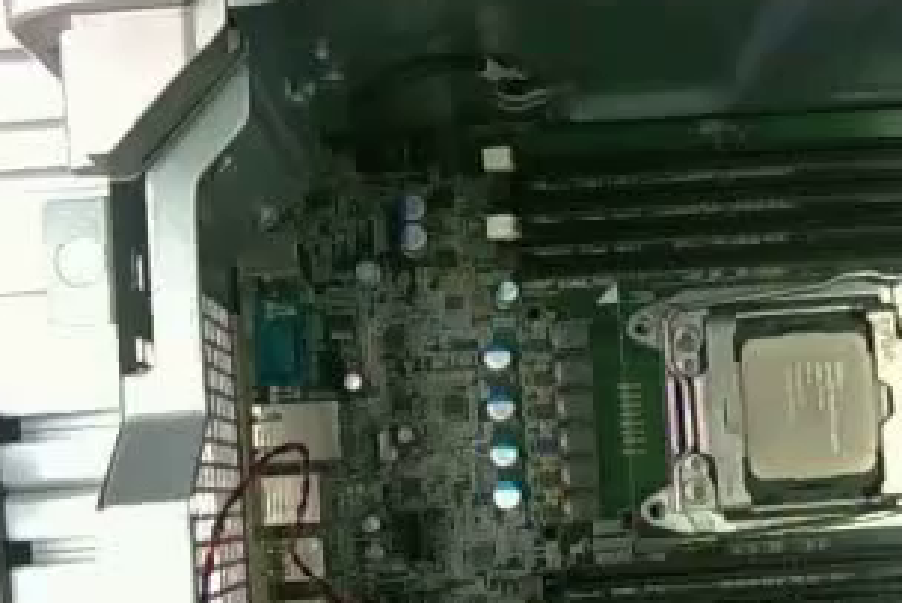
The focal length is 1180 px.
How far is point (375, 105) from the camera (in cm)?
32.9
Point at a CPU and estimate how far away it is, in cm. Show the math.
Position in the image: (805, 399)
Edges: (805, 331), (815, 479)
Span in the image = sqrt((815 - 805)^2 + (479 - 331)^2) = 148 px
True span ≈ 4.4 cm
Distance = focal length * true span / span in the image = 1180 * 4.4 / 148 = 35.1 cm
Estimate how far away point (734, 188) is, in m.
0.360
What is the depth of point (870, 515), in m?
0.356
